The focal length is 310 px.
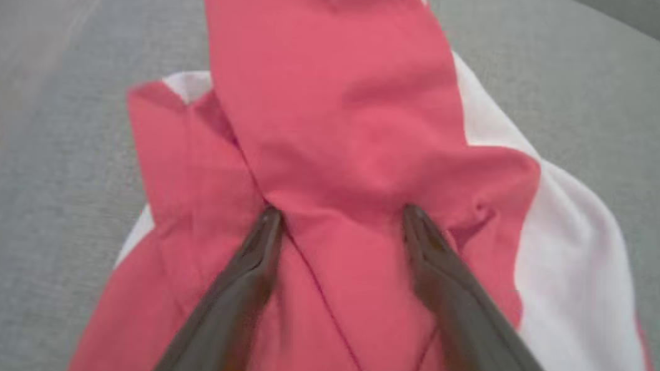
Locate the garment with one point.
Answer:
[342,107]

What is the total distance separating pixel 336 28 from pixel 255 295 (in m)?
0.09

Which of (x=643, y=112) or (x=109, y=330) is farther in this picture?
(x=643, y=112)

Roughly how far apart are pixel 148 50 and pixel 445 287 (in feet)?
0.51

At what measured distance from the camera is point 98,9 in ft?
0.49

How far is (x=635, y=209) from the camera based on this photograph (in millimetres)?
137

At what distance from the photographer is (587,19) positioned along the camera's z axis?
0.19m

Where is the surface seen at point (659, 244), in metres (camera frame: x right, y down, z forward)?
(0.158, 0.028, 0.133)

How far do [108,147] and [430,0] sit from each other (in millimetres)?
173

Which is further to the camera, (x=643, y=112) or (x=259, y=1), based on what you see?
(x=643, y=112)

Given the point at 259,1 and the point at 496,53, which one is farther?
the point at 496,53

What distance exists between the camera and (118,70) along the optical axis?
0.444 feet

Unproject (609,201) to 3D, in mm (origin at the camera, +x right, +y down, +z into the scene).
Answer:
(133, 7, 136)

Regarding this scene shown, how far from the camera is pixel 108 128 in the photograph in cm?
12.6

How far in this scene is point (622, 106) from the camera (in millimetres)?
161

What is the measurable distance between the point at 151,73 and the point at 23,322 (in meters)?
0.10

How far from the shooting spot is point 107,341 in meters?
0.08

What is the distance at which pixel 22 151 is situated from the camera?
0.399 ft
